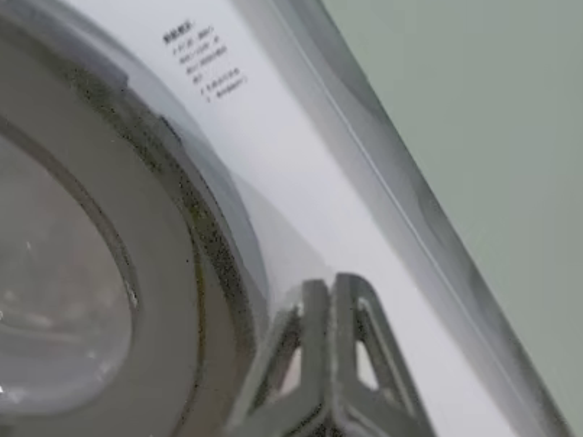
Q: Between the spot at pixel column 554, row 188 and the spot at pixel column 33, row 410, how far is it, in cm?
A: approximately 43.3 cm
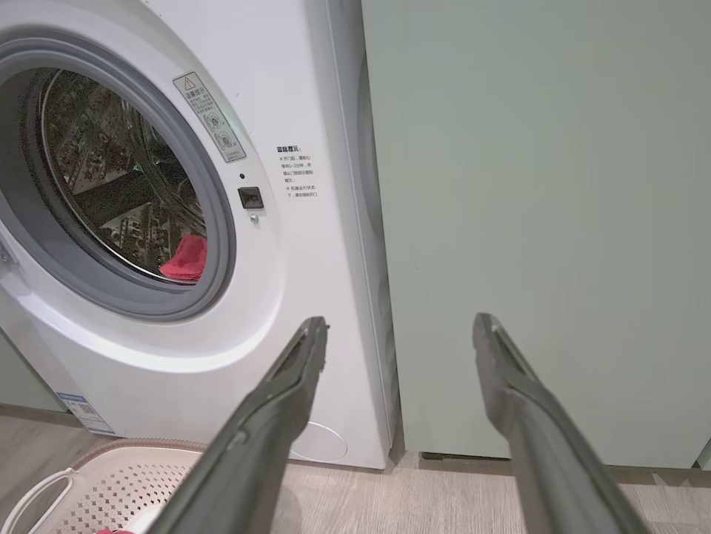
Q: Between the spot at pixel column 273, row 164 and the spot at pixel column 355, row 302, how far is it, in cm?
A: approximately 17.0 cm
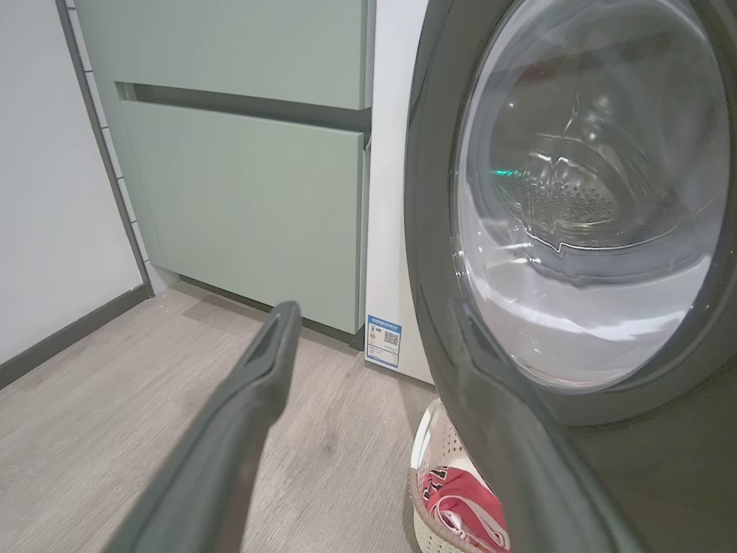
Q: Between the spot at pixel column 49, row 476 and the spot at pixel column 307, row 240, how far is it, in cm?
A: approximately 57.1 cm
